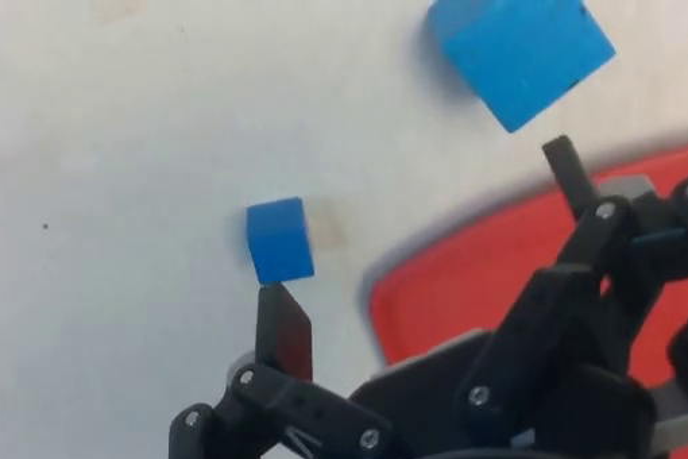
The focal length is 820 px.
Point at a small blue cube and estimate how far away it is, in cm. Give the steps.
Position in the image: (278, 239)
Edge pixels: (271, 203), (286, 280)
Size in the image = √((286 − 271)² + (280 − 203)²) = 78 px
True size ≈ 3.9 cm
Distance = focal length × true size ÷ size in the image = 820 × 3.9 ÷ 78 = 41.0 cm
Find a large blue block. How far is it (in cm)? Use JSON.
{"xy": [521, 53], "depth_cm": 31.8}
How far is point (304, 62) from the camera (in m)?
0.373
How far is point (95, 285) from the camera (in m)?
0.446
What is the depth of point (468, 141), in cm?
39.4
